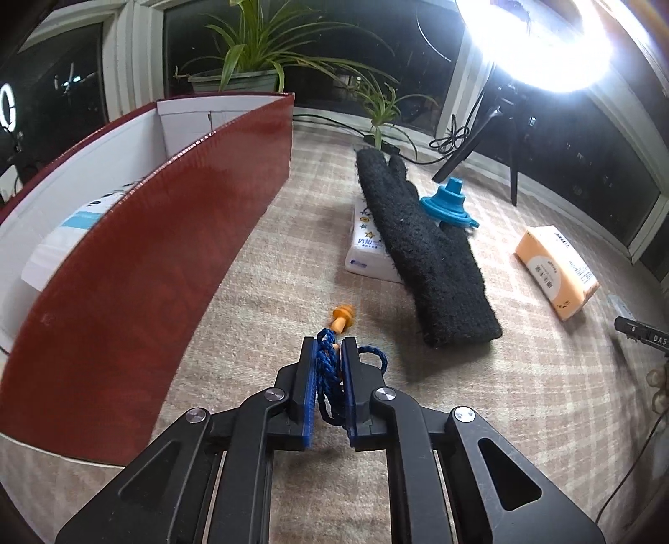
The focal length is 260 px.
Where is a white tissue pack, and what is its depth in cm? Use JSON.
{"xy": [366, 246], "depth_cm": 17.4}
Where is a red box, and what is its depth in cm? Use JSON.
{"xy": [137, 267], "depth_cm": 8.4}
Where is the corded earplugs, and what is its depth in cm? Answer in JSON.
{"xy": [327, 368], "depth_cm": 10.4}
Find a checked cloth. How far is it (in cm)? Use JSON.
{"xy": [522, 397], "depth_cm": 13.7}
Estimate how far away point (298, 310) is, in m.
0.17
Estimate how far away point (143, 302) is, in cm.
9.2
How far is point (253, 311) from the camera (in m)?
0.16
